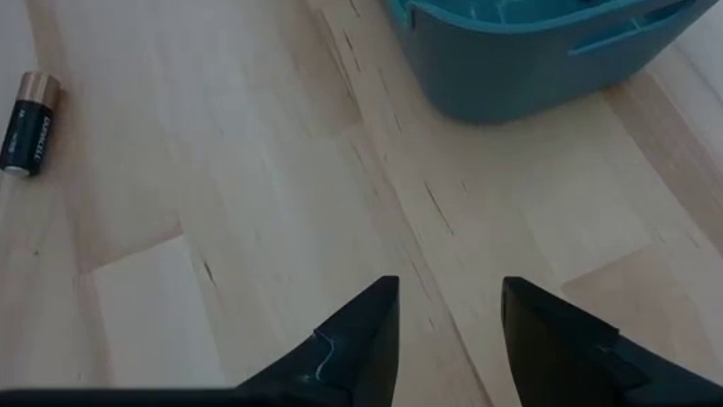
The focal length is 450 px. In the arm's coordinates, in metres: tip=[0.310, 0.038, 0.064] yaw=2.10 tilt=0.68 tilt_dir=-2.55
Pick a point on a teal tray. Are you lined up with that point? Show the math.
Teal tray: at (553, 47)
Where the gripper would land if lowered vertically: (440, 320)
Gap right in the picture: about 0.037 m
Gap up in the picture: about 0.081 m
Picture right, in the arm's axes = (cos(yaw), sin(yaw)) = (cos(2.10), sin(2.10)) = (-0.505, 0.863)
Picture up, in the arm's axes = (-sin(yaw), cos(yaw)) = (-0.863, -0.505)
Move = gap right * picture right + gap up * picture up = 0.037 * (-0.505, 0.863) + 0.081 * (-0.863, -0.505) = (-0.089, -0.009) m
New position = tip + move = (0.310, 0.038) + (-0.089, -0.009) = (0.221, 0.029) m
Distance to move = sqrt((-0.089)^2 + (-0.009)^2) = 0.089 m
Lined up (within 0.02 m)? 0.089 >= 0.02, so no
